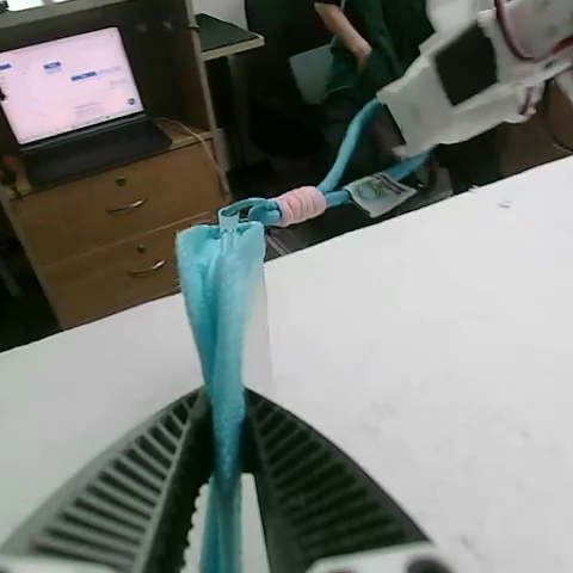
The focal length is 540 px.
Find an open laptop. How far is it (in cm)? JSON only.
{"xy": [63, 84], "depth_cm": 129.6}
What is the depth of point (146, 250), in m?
1.370
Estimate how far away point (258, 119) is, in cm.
213.1
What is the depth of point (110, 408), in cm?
49.2
